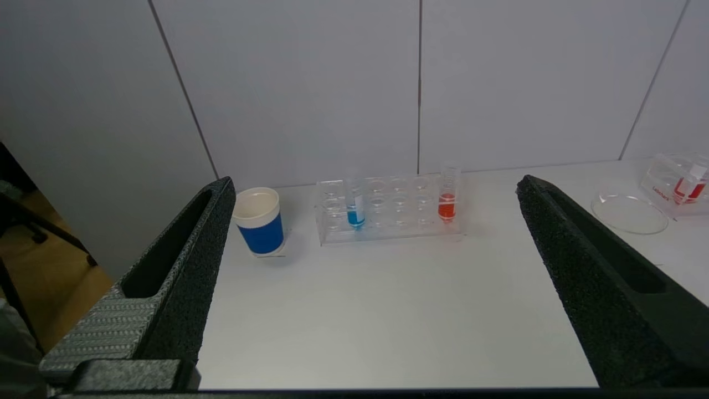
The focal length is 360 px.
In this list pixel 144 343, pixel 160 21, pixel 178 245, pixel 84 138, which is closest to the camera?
pixel 144 343

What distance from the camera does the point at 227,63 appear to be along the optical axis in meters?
0.597

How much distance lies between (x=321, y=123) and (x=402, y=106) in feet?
0.499

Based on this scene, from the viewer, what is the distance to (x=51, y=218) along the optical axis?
207.6 cm

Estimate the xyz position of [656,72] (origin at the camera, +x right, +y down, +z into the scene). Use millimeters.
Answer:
(501, -204, 580)

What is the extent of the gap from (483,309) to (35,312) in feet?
6.389

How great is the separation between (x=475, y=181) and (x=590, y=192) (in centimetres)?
19.2

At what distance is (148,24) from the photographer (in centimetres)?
56.1

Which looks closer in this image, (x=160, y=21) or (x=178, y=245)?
(x=178, y=245)

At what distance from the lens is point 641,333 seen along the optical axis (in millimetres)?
68

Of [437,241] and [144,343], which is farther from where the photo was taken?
[437,241]

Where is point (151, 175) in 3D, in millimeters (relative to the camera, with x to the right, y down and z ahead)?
(-440, -46, 783)

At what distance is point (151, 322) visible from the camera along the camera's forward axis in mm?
68

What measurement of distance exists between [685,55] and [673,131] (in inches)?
5.89

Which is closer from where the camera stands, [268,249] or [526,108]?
[268,249]

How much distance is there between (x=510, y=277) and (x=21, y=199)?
115.01 inches

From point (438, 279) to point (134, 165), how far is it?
2.202 ft

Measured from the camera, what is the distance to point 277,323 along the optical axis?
0.477m

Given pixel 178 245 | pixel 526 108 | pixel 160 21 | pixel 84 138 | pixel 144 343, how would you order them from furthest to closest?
pixel 84 138
pixel 526 108
pixel 160 21
pixel 178 245
pixel 144 343

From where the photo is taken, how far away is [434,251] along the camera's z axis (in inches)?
21.57

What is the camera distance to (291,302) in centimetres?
50.1

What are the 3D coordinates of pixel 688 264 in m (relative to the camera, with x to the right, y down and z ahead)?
(0.456, 0.091, 0.479)

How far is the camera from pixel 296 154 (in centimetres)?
71.1
